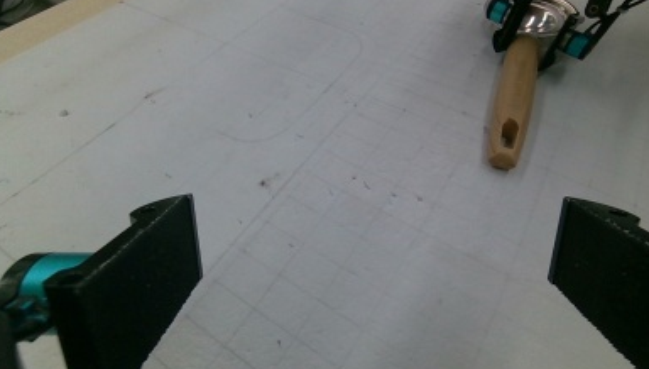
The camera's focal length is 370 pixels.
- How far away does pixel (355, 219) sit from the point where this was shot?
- 19.9 centimetres
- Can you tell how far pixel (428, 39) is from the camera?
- 30.1 centimetres
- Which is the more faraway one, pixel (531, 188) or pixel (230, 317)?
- Pixel (531, 188)
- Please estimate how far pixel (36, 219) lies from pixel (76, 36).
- 18.7 centimetres
